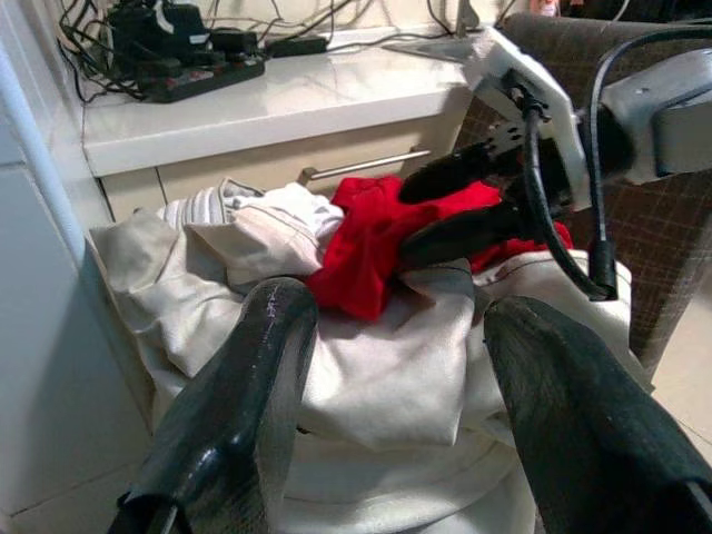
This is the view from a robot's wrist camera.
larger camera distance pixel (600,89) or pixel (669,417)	pixel (600,89)
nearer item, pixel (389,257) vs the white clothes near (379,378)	white clothes near (379,378)
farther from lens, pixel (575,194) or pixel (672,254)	pixel (672,254)
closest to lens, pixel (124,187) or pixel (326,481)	pixel (326,481)
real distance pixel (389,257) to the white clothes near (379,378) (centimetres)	8.1
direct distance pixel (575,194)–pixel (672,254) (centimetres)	27.4
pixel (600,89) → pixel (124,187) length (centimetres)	48.2
